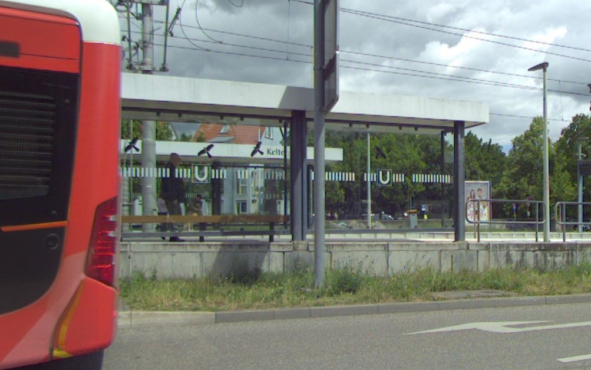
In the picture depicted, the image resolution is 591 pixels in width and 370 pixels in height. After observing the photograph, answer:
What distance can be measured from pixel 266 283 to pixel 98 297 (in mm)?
5372

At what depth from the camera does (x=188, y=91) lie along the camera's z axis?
1047cm

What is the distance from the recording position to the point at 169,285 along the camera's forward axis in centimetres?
852

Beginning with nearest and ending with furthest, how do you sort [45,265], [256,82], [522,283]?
[45,265] → [522,283] → [256,82]

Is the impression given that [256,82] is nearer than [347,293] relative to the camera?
No

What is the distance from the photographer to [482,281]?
10102 millimetres

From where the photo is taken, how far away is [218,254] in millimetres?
10557

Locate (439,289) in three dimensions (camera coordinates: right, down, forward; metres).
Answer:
(2.38, 1.65, 9.28)

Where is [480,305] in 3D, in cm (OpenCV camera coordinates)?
(276, 173, 833)

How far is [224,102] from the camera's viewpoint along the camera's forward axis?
1086 centimetres

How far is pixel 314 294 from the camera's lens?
882 cm

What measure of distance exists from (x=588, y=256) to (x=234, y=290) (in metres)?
7.39

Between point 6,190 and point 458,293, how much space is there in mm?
6472

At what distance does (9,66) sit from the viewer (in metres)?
4.40

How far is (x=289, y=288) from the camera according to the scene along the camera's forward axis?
9105 mm

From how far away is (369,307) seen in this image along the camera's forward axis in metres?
8.01

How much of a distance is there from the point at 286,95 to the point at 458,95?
148 inches

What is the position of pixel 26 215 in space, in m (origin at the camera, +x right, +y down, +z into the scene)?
(-1.88, 0.21, 4.38)

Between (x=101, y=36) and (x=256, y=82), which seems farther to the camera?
(x=256, y=82)

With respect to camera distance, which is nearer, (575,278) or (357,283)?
(357,283)

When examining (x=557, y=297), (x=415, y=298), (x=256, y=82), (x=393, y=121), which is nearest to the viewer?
(x=415, y=298)

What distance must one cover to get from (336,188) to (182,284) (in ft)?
76.6

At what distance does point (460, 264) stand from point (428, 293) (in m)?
1.92
